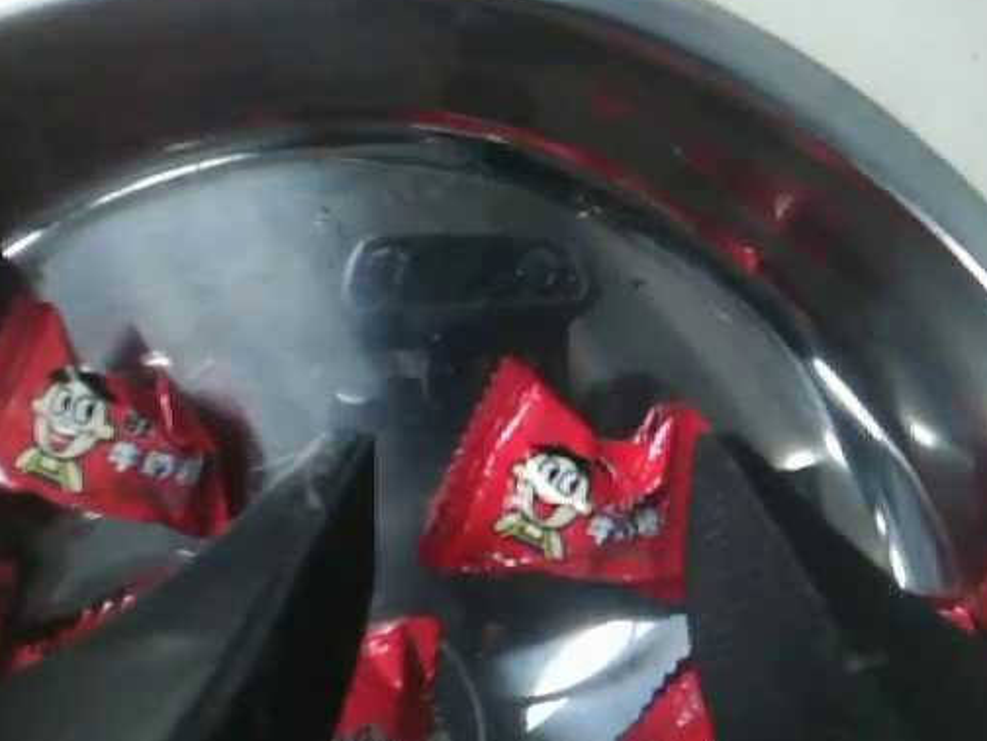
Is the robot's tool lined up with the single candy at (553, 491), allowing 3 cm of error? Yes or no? yes
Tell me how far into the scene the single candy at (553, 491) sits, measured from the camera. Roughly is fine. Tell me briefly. 14 cm or so.
